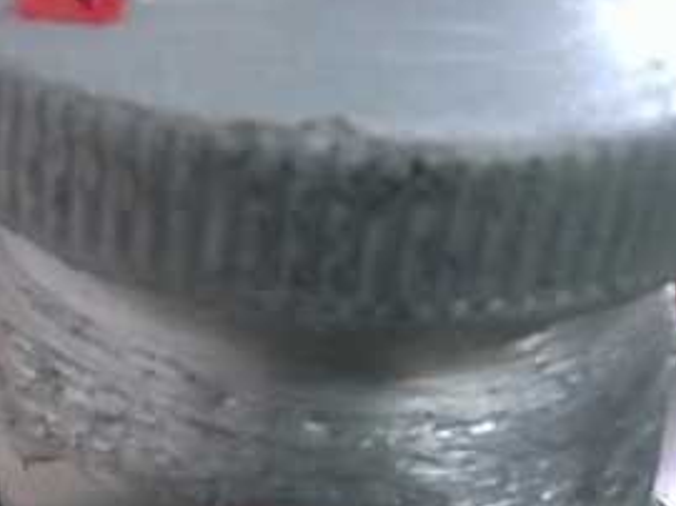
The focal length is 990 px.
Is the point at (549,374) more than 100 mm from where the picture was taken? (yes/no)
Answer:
no
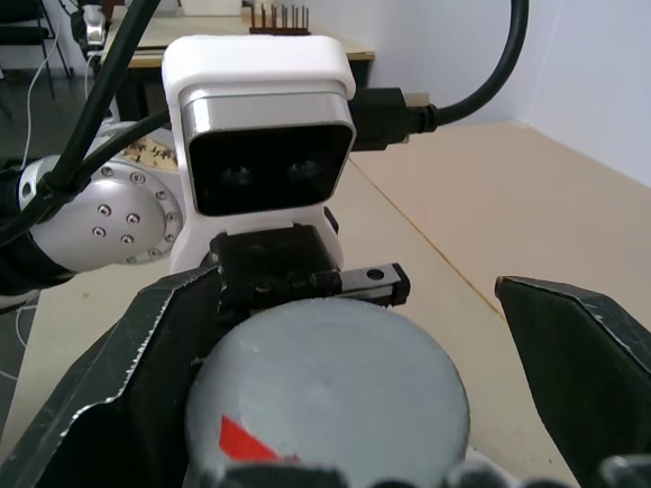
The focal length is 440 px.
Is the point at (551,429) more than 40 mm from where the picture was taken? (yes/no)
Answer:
yes
